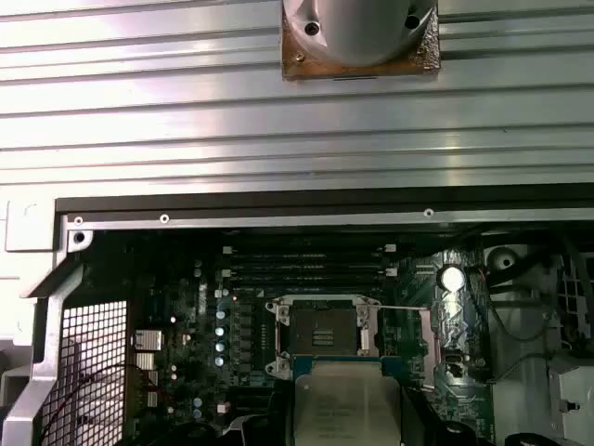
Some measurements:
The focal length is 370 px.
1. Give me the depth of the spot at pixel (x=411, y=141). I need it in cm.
36.5 centimetres
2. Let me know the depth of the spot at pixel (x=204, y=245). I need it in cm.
34.6 centimetres
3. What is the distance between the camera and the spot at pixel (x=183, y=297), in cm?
34.3 centimetres
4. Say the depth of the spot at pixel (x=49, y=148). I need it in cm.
39.7 centimetres
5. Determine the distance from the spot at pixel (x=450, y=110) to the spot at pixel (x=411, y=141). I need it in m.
0.050 metres
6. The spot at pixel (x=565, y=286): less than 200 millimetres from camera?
no
